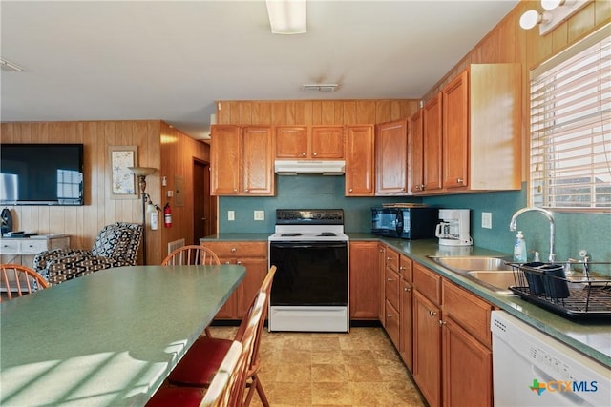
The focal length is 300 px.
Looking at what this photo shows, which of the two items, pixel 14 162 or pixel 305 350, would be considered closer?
pixel 305 350

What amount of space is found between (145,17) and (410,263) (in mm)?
2405

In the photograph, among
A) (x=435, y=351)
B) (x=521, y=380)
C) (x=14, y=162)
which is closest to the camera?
(x=521, y=380)

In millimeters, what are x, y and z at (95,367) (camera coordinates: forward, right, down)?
(759, -530, 415)

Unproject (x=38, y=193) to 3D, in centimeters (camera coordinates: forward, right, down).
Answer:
(442, -393, -14)

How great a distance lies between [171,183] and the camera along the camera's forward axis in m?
4.86

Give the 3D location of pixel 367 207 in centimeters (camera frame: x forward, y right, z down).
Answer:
(361, 74, 5)

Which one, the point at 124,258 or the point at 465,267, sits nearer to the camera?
the point at 465,267

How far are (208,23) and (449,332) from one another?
7.79 feet

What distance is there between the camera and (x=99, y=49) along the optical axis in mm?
2355

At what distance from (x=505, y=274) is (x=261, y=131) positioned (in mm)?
2582

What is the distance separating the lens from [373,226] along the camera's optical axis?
11.0 ft

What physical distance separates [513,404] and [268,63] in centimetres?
265

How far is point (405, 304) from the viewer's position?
7.16 ft

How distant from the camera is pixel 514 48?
1863 mm

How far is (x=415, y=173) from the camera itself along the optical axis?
282 centimetres

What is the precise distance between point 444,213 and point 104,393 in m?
2.52

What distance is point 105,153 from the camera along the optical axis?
4.51 m

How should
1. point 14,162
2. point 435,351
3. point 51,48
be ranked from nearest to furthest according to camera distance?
point 435,351 → point 51,48 → point 14,162

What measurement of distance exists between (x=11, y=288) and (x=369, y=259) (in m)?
5.04

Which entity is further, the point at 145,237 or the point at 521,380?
the point at 145,237

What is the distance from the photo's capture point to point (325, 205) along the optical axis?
3.58 metres

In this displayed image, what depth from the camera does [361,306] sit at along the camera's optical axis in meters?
3.03
